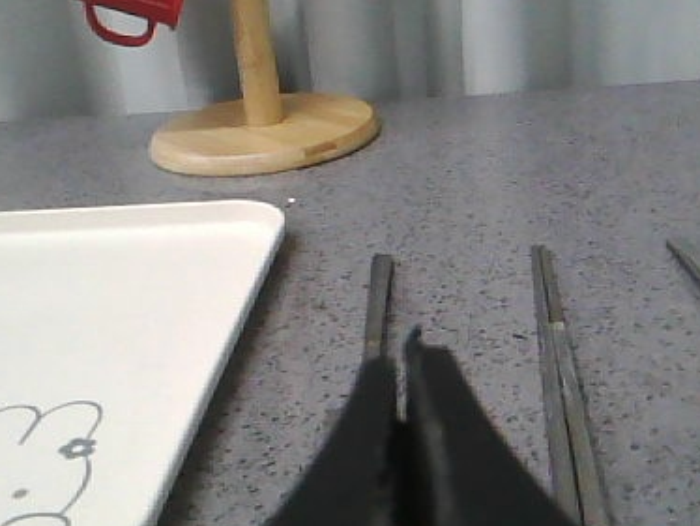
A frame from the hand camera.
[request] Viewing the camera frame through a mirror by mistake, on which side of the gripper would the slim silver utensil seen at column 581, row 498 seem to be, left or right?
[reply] left
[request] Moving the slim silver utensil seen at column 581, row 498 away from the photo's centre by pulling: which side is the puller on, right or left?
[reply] right
